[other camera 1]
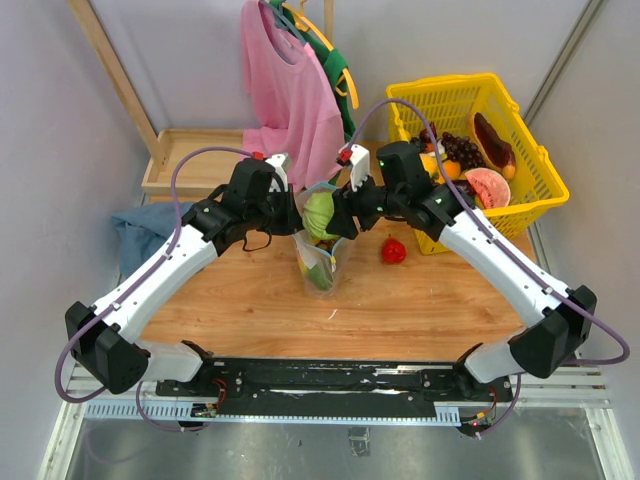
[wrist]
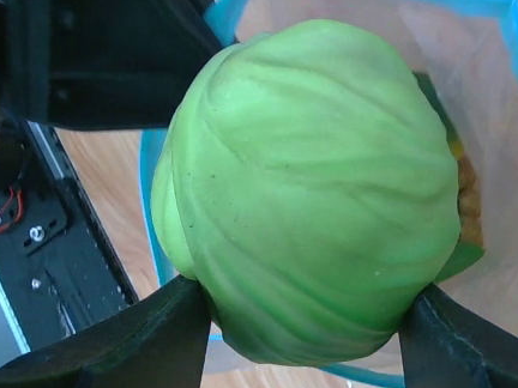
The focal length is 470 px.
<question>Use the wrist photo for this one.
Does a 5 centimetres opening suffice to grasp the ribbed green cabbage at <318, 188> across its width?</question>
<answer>nope</answer>
